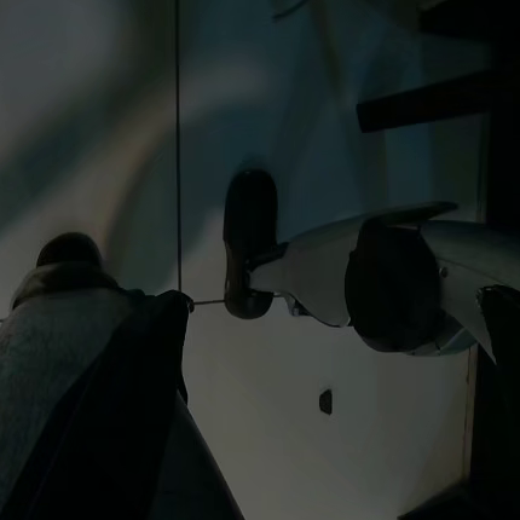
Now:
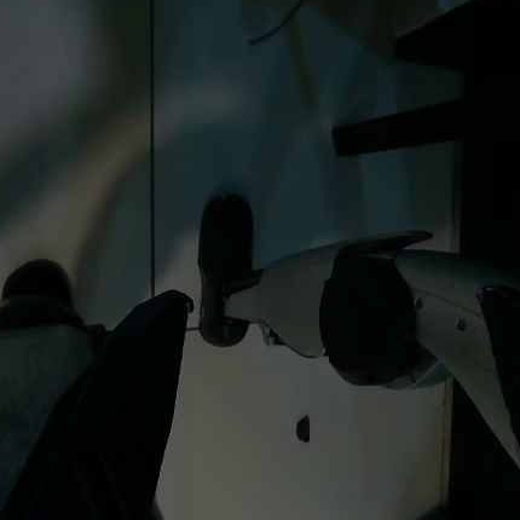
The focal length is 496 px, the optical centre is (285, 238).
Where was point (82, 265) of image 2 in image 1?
[112, 239]
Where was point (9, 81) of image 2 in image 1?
[40, 60]
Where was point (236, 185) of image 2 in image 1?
[260, 161]
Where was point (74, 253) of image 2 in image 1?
[104, 227]
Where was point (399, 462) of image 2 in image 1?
[422, 438]
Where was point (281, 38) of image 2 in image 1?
[304, 12]
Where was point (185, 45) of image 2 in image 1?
[209, 21]
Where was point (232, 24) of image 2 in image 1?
[256, 0]
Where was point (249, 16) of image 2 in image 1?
out of view
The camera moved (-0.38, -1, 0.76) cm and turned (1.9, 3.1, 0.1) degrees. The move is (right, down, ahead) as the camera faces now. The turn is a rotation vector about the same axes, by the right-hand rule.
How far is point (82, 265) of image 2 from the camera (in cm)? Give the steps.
Same point in image 1: (112, 239)
Lens distortion: small
With the camera's turn undone = (112, 239) rotated by (-1.9, -3.1, -0.1) degrees = (81, 256)
Parallax in y = 256 - 265 = -9 px, too small to triangulate
Depth by eye: about 55.1 cm
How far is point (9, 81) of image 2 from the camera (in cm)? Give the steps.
Same point in image 1: (40, 60)
Lens distortion: small
With the camera's turn undone = (40, 60) rotated by (-1.9, -3.1, -0.1) degrees = (8, 74)
Parallax in y = 74 - 81 = -7 px, too small to triangulate
Depth by eye: about 49.4 cm
